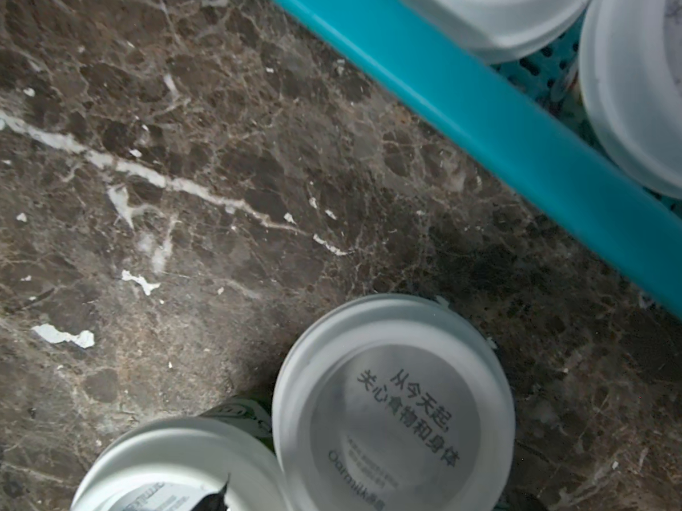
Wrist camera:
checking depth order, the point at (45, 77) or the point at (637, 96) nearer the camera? The point at (637, 96)
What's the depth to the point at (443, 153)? 178 millimeters
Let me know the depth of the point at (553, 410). 173 millimeters
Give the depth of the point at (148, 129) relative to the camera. 188 millimeters
